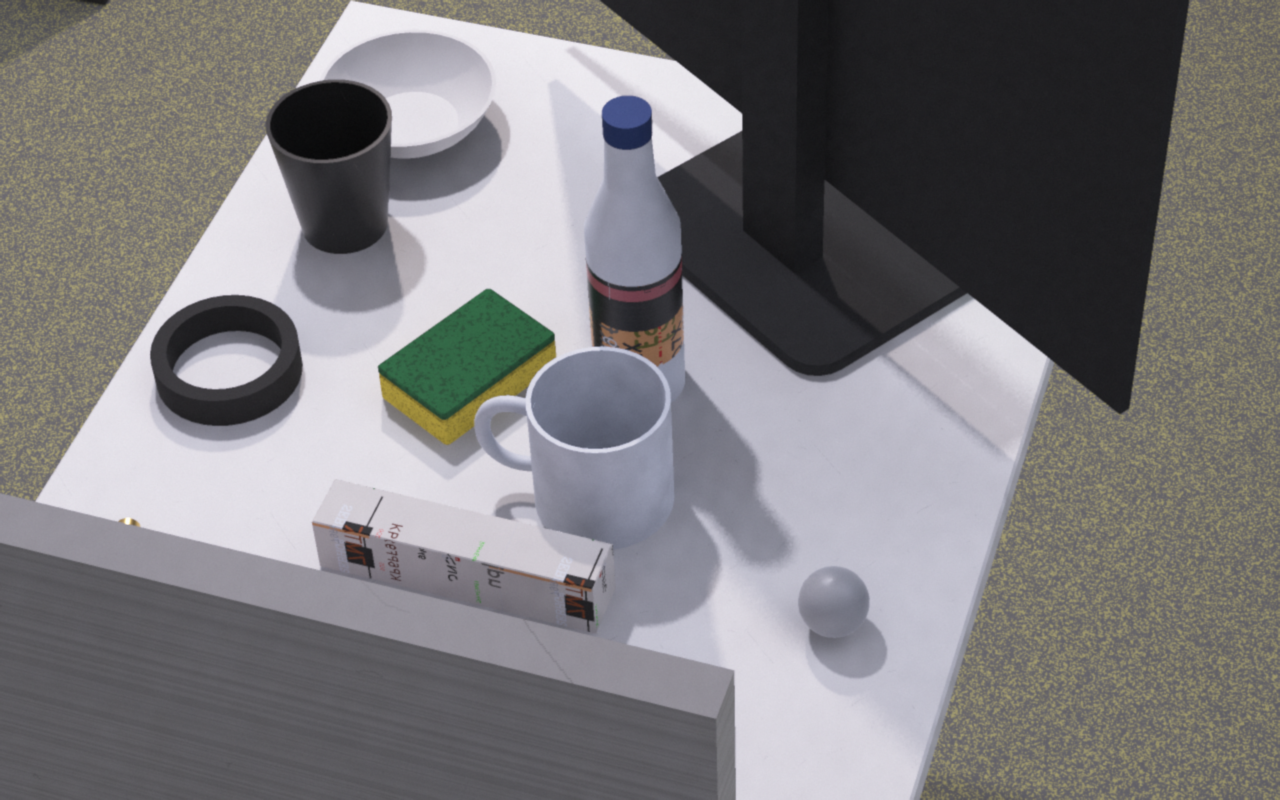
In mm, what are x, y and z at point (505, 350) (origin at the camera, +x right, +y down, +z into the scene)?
(-87, -32, 1737)

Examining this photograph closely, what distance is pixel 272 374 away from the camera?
5.703 feet

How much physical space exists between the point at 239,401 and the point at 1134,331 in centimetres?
57.3

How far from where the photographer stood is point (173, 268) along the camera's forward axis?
9.174 feet

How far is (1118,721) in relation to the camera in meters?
2.362

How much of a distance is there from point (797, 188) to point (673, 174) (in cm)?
15.1

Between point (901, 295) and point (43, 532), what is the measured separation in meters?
0.967

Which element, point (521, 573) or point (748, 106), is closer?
point (521, 573)

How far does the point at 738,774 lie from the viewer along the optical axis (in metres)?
1.541

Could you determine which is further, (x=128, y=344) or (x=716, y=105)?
(x=128, y=344)

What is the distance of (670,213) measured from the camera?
164.2 centimetres

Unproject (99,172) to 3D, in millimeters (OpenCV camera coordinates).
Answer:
(-586, -247, 2903)

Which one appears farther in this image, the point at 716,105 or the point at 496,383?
the point at 716,105

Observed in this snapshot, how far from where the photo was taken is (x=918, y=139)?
1.651 metres

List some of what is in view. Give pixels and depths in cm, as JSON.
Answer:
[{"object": "bowl", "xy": [422, 85], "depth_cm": 195.7}, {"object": "monitor", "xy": [935, 155], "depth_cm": 164.4}]

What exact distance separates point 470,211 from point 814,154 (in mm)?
269

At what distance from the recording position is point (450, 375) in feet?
5.654

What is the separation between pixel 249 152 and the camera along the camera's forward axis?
2.917 m
